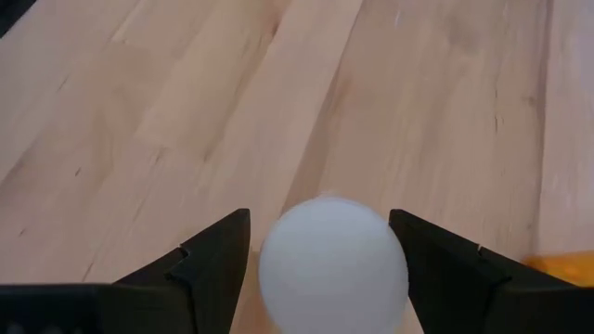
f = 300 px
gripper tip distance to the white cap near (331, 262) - 21 mm
